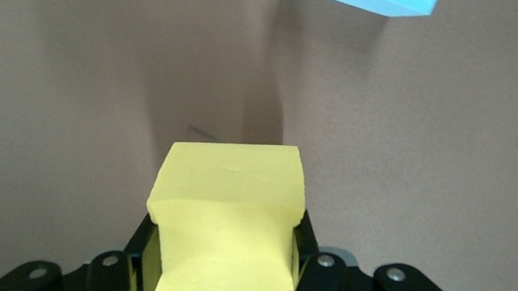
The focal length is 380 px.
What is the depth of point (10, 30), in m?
0.217
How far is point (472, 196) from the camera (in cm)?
21.5
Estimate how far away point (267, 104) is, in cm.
21.4
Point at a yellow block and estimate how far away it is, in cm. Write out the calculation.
Position in the image: (225, 204)
Endpoints: (160, 236), (292, 236)
Size in the image = 292 - 160 = 132 px
Physical size ≈ 4.9 cm
Distance = focal length × physical size / size in the image = 380 × 4.9 / 132 = 14.1 cm
